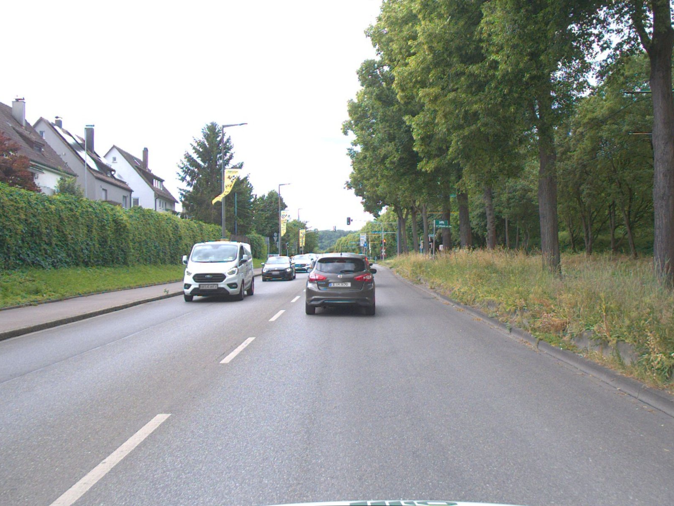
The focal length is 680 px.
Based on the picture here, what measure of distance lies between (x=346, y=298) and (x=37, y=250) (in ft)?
48.4

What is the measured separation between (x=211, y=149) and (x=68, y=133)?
14.7 metres

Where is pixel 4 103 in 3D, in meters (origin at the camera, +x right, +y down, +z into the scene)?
(-25.97, -11.17, 54.34)

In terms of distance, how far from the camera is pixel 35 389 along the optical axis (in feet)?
27.2

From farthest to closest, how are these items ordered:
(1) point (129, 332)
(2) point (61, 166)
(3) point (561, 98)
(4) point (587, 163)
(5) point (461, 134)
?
(2) point (61, 166)
(4) point (587, 163)
(5) point (461, 134)
(3) point (561, 98)
(1) point (129, 332)

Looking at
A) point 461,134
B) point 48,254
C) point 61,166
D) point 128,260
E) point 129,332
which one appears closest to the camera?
point 129,332

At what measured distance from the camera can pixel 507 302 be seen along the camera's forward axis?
52.2ft

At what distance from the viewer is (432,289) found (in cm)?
2696

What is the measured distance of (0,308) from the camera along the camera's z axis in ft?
61.3

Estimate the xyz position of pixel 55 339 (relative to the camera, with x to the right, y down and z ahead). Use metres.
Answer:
(-5.57, 1.62, 13.75)

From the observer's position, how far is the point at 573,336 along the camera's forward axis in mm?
10822

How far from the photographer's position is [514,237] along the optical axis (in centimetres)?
7557

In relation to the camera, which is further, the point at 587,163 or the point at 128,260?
the point at 587,163

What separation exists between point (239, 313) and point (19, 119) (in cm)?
4471

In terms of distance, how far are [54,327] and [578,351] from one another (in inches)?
456

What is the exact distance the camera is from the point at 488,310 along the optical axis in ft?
54.6

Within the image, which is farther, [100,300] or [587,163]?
[587,163]

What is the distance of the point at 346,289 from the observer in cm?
1643

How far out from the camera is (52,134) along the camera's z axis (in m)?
62.8

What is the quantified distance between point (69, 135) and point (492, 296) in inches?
2343

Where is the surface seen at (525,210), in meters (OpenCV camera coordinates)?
(19.19, -4.17, 68.59)

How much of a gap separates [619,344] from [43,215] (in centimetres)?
2268

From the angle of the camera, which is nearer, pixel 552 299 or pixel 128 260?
pixel 552 299
